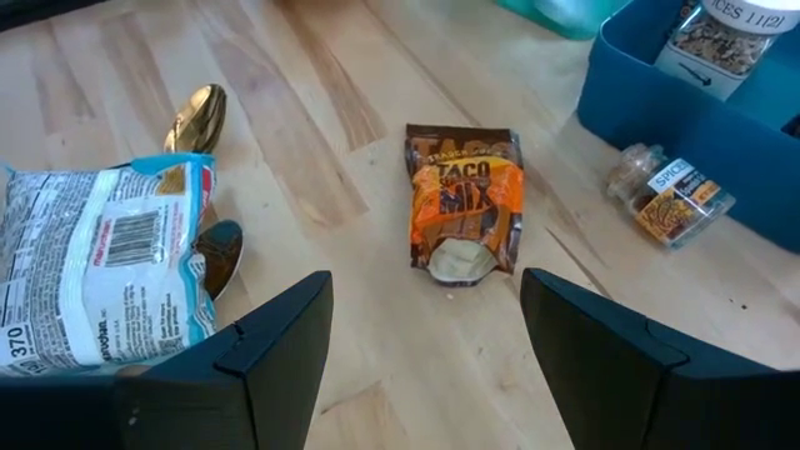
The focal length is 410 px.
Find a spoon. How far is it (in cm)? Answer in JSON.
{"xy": [193, 136], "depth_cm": 26.8}
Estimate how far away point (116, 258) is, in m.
0.191
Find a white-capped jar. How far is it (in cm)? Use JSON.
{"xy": [723, 38], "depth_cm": 20.1}
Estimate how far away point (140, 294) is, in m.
0.185
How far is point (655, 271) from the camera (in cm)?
23.6
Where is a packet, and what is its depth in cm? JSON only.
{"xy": [463, 160], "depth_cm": 27.1}
